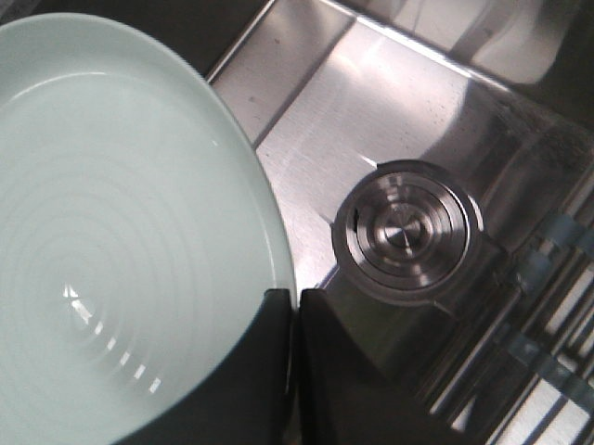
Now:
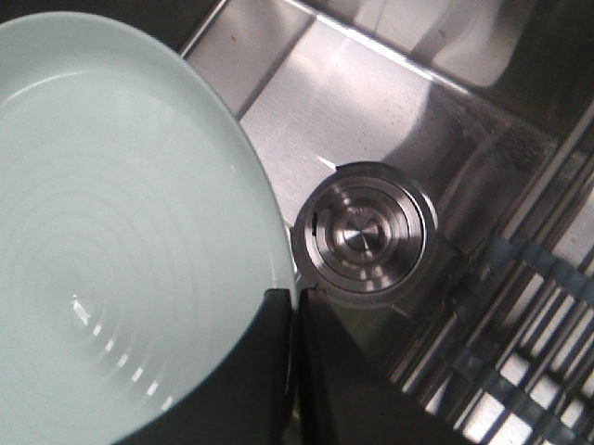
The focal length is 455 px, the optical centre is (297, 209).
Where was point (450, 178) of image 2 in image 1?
[493, 176]
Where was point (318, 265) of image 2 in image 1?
[359, 262]
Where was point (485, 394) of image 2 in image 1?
[541, 380]
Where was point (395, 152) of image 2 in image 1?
[436, 150]
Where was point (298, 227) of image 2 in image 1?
[338, 223]
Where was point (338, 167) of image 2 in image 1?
[379, 165]
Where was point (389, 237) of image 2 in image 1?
[431, 235]
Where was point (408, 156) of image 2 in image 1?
[450, 154]
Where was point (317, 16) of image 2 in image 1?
[357, 17]
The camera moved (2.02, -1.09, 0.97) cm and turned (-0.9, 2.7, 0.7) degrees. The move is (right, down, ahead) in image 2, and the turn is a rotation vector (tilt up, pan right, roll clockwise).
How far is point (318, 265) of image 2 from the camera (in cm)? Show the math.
Match in image 1: (359, 262)
Lens distortion: small
With the camera's turn undone = (359, 262) rotated by (0.9, -2.7, -0.7) degrees = (338, 254)
Parallax in x = 338 - 318 = 20 px
Pixels from centre = 338 - 297 = 41 px
Depth = (focal length × move right - pixels from centre × move ahead) / parallax = (455 × 2.02 - 41 × 0.97) / 20 = (919.1 - 39.77) / 20 = 879.33 / 20 = 44.0 cm
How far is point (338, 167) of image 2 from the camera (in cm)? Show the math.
Match in image 1: (379, 165)
Lens distortion: small
With the camera's turn undone = (379, 165) rotated by (0.9, -2.7, -0.7) degrees = (357, 157)
Parallax in x = 357 - 338 = 19 px
Pixels from centre = 357 - 297 = 60 px
Depth = (focal length × move right - pixels from centre × move ahead) / parallax = (455 × 2.02 - 60 × 0.97) / 19 = (919.1 - 58.2) / 19 = 860.9 / 19 = 45.3 cm
